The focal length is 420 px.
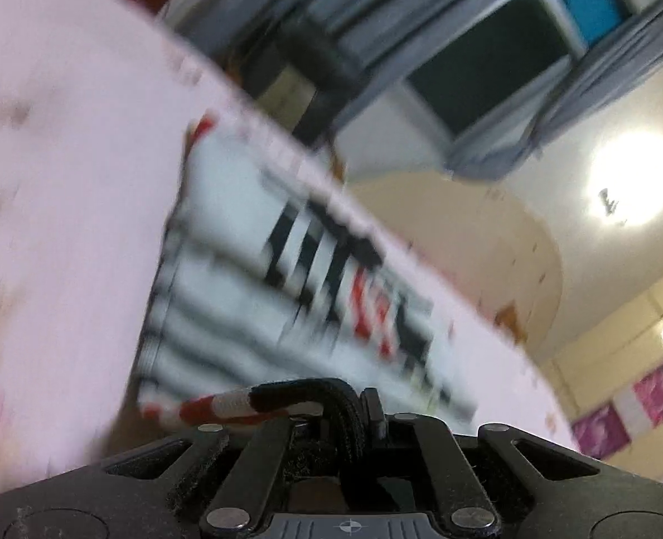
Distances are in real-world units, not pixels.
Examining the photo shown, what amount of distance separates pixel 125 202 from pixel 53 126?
0.084 meters

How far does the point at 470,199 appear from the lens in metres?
2.025

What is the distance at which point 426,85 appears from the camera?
1752 mm

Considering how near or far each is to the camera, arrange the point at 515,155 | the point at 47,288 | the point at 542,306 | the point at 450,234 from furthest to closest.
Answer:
the point at 542,306
the point at 450,234
the point at 515,155
the point at 47,288

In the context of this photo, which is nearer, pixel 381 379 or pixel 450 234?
pixel 381 379

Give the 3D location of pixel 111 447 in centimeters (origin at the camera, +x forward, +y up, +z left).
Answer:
(17.4, -8.6, 11.0)

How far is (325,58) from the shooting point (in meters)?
1.380

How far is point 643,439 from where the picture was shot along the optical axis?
6.821 ft

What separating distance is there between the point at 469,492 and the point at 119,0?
64.4 cm

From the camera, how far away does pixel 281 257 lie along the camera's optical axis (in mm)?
420

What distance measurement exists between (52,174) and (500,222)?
2.187m

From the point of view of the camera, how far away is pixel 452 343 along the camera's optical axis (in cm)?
73.4

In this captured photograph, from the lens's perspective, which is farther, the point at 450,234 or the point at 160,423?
the point at 450,234

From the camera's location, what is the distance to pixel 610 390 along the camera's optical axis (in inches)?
95.63

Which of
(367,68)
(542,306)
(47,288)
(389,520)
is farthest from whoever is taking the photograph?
(542,306)

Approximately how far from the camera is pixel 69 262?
219 millimetres

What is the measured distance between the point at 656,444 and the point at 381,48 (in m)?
2.870

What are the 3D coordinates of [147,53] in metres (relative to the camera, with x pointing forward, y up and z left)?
(0.427, 0.264, 0.225)

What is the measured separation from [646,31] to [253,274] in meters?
2.289

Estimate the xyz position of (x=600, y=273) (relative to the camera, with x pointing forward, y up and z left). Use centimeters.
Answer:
(246.7, -0.1, -183.0)

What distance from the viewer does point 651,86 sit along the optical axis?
1.607 m

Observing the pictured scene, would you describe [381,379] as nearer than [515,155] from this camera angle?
Yes

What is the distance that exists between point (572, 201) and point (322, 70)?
5.199 feet
